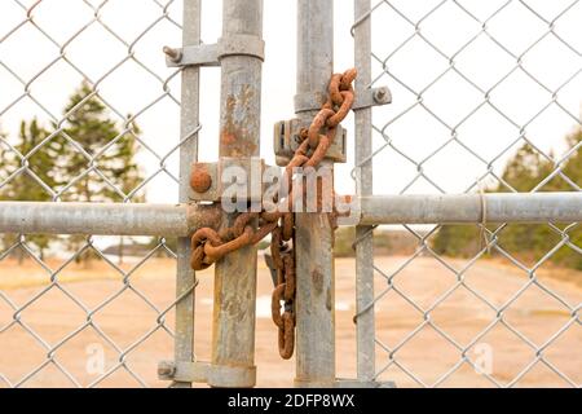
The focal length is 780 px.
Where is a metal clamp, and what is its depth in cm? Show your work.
Pixel: (215, 51)
Edge pixels: (166, 58), (264, 44)
Size in pixels = sqrt((264 - 166)^2 + (58 - 44)^2) = 99 px
Actual size: about 14.3 cm
Depth = focal length * actual size / size in pixels = 780 * 14.3 / 99 = 112.7 cm
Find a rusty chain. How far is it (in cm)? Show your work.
Pixel: (278, 219)
Edge pixels: (281, 356), (351, 69)
Size in pixels = sqrt((351 - 281)^2 + (356 - 69)^2) = 295 px
Actual size: about 40.3 cm
Depth = focal length * actual size / size in pixels = 780 * 40.3 / 295 = 106.6 cm
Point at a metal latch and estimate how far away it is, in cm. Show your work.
Pixel: (228, 179)
Edge pixels: (190, 183), (261, 176)
Size in pixels = sqrt((261 - 190)^2 + (183 - 176)^2) = 71 px
Actual size: about 9.7 cm
Depth = focal length * actual size / size in pixels = 780 * 9.7 / 71 = 106.6 cm
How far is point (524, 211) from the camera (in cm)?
112.1
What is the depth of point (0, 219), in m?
1.085
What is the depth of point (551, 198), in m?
1.123
